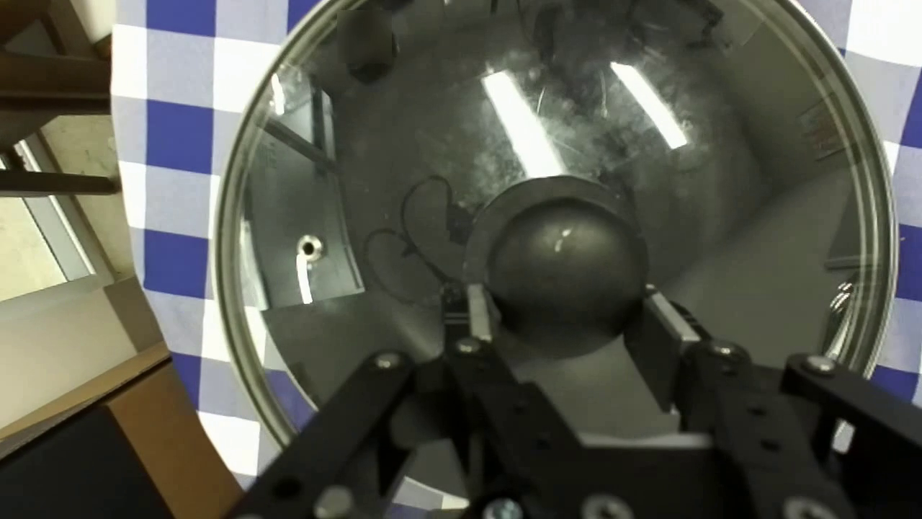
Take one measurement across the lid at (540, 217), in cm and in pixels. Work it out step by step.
Real size ~ 25.6 cm
Endpoints: (217, 222), (891, 212)
Apparent size = sqrt((891 - 217)**2 + (222 - 212)**2) = 674 px
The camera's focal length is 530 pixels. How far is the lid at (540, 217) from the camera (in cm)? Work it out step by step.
Distance = focal length * real size / apparent size = 530 * 25.6 / 674 = 20.1 cm
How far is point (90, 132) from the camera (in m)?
1.115
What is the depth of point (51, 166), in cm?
110.8
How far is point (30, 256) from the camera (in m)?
1.126
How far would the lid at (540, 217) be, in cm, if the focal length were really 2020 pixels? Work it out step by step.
Distance = focal length * real size / apparent size = 2020 * 25.6 / 674 = 76.7 cm
